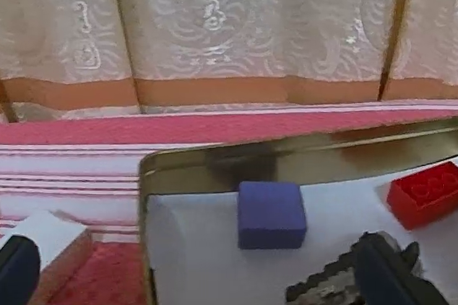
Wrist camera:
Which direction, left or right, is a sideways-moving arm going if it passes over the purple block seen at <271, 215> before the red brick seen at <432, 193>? right
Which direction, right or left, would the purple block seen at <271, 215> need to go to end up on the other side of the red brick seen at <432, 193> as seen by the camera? right
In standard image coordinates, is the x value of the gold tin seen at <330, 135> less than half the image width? no
